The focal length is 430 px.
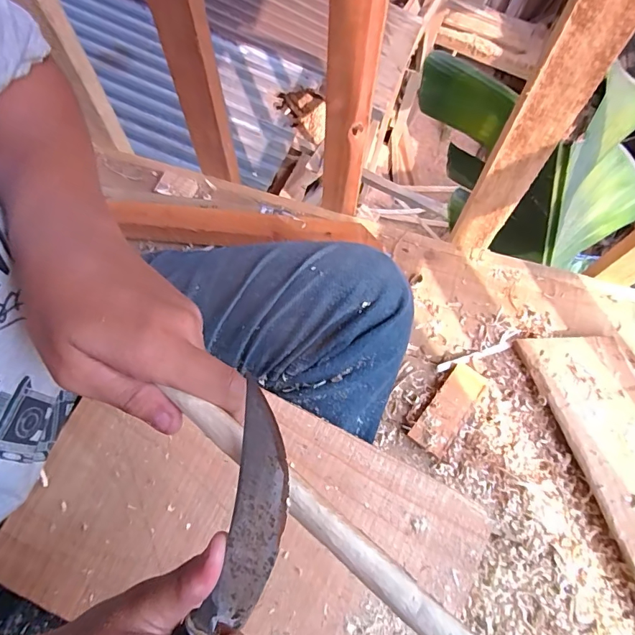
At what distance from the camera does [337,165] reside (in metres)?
0.58

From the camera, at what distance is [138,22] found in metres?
1.98

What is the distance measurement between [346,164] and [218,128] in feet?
0.60

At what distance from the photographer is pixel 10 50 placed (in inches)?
10.66

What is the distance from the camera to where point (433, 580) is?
1.058 ft

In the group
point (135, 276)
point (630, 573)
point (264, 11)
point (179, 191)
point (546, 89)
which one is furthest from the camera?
point (264, 11)

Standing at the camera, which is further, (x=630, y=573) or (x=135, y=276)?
(x=630, y=573)

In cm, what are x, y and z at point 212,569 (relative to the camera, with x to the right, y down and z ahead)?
(-4.4, 10.5, 17.9)

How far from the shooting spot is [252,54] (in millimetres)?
1997

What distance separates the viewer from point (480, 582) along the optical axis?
47.2cm

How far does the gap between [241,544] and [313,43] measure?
2.47 meters

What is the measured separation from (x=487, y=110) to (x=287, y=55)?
63.53 inches

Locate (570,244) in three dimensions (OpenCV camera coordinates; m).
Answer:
(0.643, -0.185, 1.093)

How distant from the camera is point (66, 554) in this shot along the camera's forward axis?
30.8 cm

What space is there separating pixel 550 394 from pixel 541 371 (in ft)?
0.10

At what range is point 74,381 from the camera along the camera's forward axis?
198 mm

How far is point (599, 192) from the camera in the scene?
39.84 inches

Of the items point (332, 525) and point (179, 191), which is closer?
point (332, 525)

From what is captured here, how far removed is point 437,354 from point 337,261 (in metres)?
0.28

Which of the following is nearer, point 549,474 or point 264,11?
point 549,474

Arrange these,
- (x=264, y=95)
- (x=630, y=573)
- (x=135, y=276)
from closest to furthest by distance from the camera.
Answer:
1. (x=135, y=276)
2. (x=630, y=573)
3. (x=264, y=95)

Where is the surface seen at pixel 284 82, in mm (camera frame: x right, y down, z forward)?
(-152, -1069, 1960)

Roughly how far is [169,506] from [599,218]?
45.15 inches
